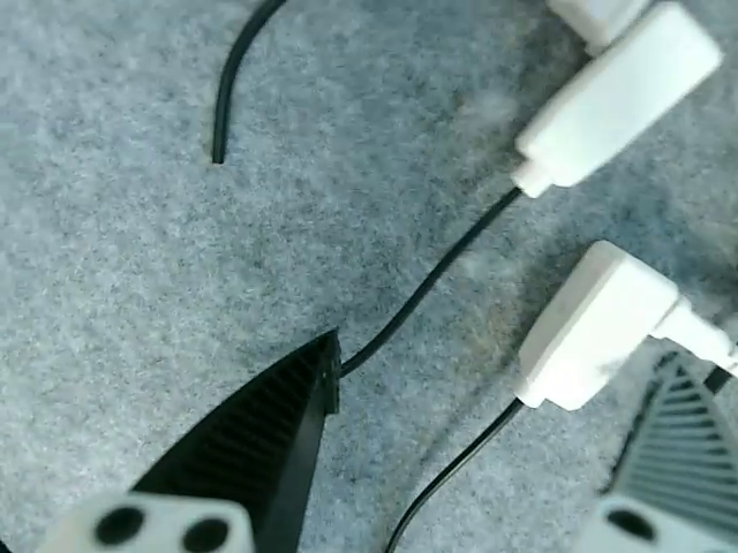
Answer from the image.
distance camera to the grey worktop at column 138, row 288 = 17.9 centimeters.
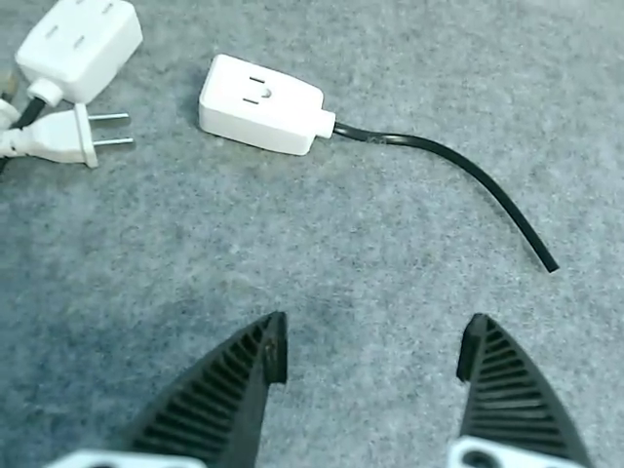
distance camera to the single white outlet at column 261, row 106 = 18.9 centimeters.
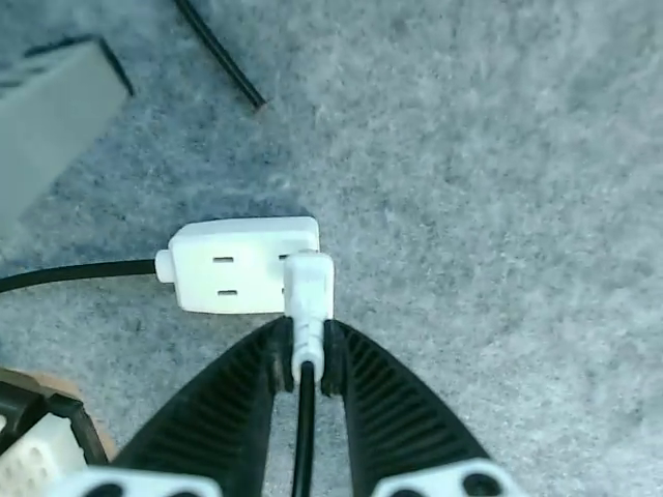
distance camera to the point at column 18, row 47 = 15.9 centimeters.
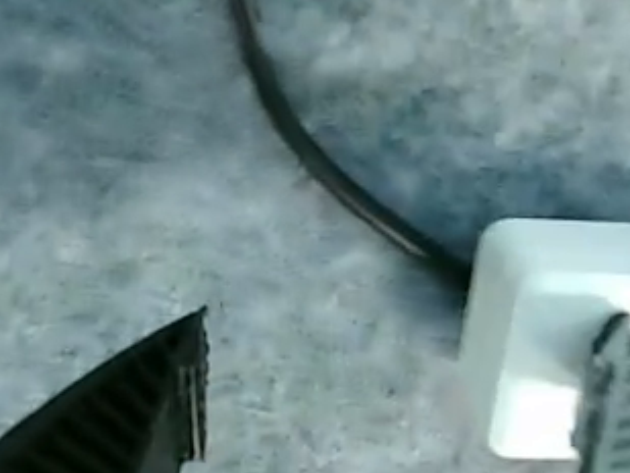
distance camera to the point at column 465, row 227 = 17.4 centimeters.
